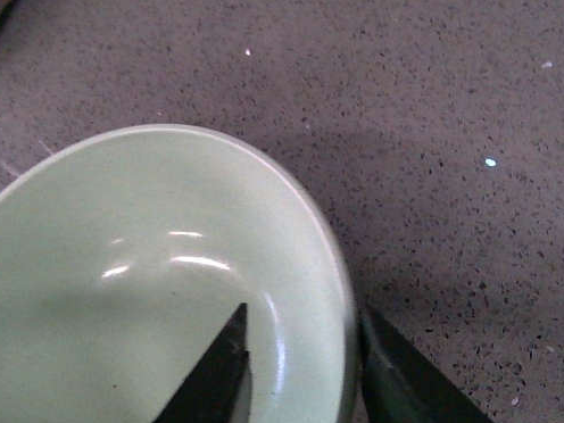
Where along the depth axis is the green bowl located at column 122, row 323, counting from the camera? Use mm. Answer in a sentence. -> The camera is 164 millimeters from the green bowl located at column 122, row 323.
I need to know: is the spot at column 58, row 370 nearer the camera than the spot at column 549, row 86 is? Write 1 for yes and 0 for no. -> 1
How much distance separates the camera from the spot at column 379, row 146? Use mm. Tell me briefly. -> Maybe 200 millimeters.
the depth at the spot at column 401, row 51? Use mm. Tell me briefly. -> Depth: 218 millimeters.
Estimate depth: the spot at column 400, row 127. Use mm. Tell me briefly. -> Somewhere near 202 millimeters.
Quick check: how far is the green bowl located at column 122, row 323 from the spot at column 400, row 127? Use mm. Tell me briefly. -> About 141 millimeters.
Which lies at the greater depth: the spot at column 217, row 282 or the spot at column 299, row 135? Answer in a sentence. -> The farther one is the spot at column 299, row 135.
